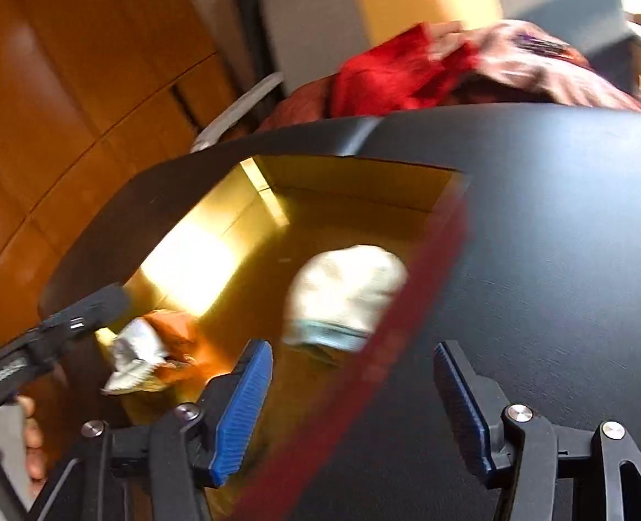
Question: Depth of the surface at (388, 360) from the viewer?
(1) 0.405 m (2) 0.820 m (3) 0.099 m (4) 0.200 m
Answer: (4)

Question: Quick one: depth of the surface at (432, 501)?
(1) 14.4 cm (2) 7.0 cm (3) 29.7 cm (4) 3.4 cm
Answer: (1)

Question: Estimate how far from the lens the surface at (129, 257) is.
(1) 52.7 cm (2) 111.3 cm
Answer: (1)

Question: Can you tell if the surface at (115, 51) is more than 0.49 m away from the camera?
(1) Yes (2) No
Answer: (1)

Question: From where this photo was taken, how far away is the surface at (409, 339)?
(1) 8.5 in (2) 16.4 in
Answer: (1)

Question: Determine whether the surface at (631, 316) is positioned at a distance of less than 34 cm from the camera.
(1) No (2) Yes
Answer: (2)

